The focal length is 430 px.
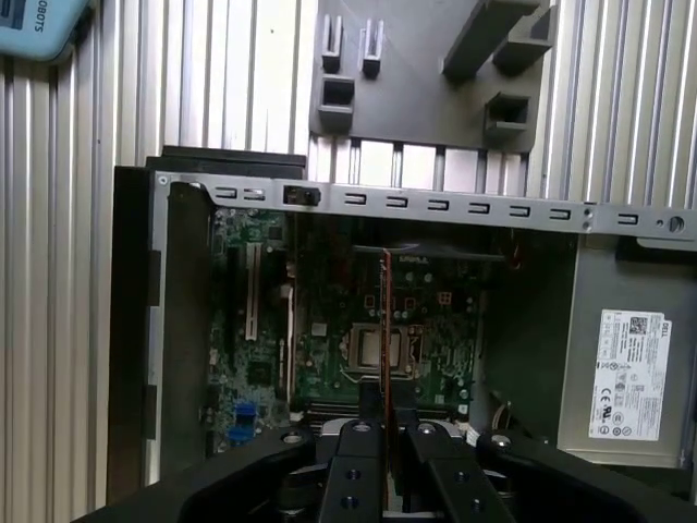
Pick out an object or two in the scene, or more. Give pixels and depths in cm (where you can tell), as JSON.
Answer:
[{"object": "green motherboard", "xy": [327, 327], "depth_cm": 39.3}, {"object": "ram", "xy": [388, 315]}]

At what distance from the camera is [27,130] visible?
39.2cm

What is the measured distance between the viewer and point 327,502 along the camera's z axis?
77 millimetres

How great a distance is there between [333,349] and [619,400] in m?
0.224

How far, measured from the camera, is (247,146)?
15.49 inches

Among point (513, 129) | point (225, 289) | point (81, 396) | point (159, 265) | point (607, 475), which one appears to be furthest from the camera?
point (81, 396)

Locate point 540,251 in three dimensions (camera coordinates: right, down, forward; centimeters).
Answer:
(13.1, -1.0, 29.4)

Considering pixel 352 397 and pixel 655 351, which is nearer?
pixel 655 351

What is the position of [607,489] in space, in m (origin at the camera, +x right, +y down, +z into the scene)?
(0.050, 0.043, 0.082)

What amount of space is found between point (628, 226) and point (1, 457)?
1.863ft

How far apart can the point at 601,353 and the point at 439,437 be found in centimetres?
18.9

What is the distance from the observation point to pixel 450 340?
395 mm

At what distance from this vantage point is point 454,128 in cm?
39.0

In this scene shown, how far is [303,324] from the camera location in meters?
0.393

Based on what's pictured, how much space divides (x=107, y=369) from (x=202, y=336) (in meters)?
0.115

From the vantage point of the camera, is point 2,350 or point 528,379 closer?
point 528,379

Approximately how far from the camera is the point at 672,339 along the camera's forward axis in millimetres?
252

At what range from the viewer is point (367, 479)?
0.087m
